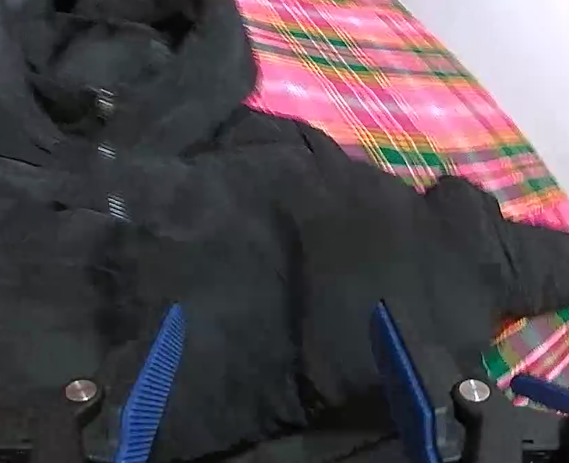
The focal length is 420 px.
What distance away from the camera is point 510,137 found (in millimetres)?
667

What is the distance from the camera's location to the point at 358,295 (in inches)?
11.45

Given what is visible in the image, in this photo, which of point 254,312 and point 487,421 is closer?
point 487,421

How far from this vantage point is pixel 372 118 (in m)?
0.540

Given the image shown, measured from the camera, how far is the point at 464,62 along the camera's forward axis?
1429 millimetres

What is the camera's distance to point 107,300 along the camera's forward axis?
0.212 meters

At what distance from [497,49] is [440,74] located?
81.9cm

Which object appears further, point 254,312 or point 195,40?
point 195,40

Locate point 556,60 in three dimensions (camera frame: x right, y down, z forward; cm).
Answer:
(90.4, -53.6, 109.5)

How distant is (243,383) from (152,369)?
5.62 inches

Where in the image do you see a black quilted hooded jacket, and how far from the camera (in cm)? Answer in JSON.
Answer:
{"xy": [60, 246], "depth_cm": 21.3}

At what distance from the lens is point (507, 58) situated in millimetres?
1260

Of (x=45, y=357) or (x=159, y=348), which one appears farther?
(x=45, y=357)

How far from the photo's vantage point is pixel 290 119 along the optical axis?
0.370 metres

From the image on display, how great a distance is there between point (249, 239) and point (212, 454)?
5.60 inches

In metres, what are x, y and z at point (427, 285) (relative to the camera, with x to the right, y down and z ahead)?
(0.112, 0.044, 0.318)

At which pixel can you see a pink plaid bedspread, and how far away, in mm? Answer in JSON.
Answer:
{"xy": [349, 46], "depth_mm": 667}

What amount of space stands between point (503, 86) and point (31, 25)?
1.472 metres

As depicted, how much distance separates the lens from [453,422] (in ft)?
0.240
